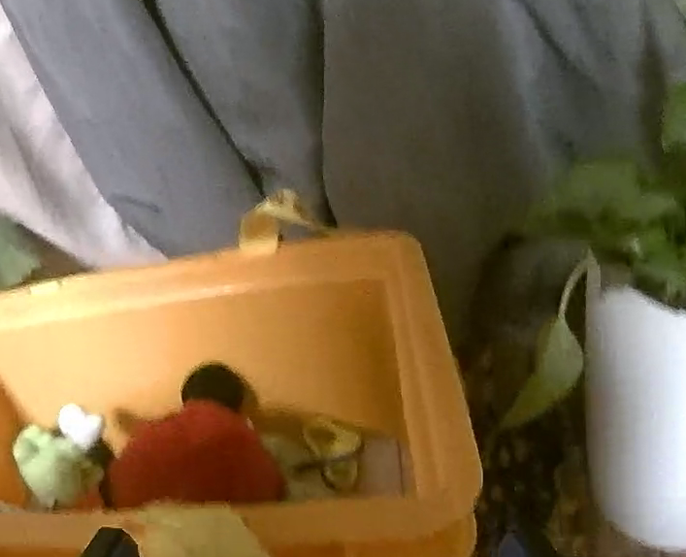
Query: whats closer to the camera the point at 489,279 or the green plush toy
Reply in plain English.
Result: Checking the point at 489,279 against the green plush toy, the one with less depth is the green plush toy.
